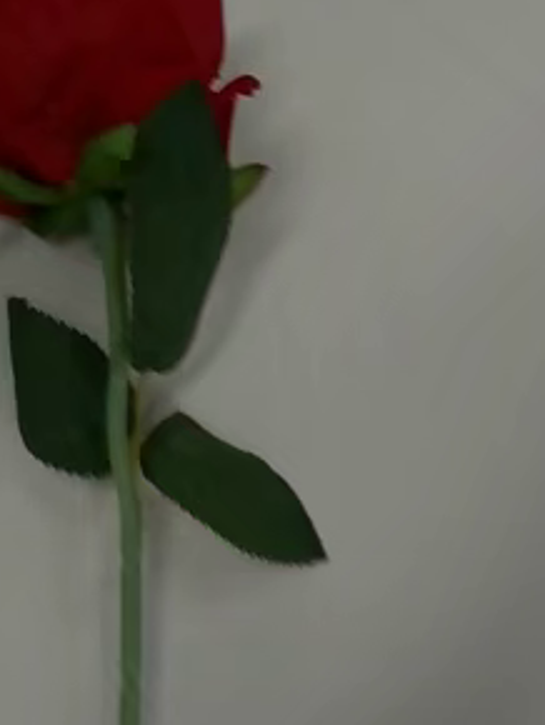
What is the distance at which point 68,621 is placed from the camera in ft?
0.822

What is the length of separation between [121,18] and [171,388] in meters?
0.101

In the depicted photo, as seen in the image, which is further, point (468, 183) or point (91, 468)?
point (468, 183)

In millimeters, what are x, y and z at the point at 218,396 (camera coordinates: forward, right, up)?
(276, -15, -9)

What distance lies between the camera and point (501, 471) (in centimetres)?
29.8

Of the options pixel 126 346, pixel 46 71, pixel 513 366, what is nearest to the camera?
pixel 46 71

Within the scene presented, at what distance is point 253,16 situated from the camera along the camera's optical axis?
30.5 cm

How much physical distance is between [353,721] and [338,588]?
0.035 m

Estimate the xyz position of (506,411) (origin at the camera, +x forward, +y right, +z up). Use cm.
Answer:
(30.2, 7.0, -1.5)

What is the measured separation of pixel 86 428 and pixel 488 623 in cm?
12.8

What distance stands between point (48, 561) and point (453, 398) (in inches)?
5.02

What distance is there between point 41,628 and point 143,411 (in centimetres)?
6.3

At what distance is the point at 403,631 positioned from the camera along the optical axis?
10.94 inches

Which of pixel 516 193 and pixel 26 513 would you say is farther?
pixel 516 193

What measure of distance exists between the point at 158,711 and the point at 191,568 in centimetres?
3.7

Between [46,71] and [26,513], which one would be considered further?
[26,513]

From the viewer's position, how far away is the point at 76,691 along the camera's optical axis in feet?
0.812

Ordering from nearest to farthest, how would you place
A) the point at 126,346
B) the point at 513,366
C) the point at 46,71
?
1. the point at 46,71
2. the point at 126,346
3. the point at 513,366

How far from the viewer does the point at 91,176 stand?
229mm

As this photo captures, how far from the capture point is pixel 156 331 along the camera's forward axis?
246 millimetres

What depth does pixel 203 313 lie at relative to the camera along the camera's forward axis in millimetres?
279

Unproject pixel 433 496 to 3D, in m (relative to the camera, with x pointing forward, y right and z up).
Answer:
(0.289, 0.046, -0.039)

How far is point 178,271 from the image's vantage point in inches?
9.49
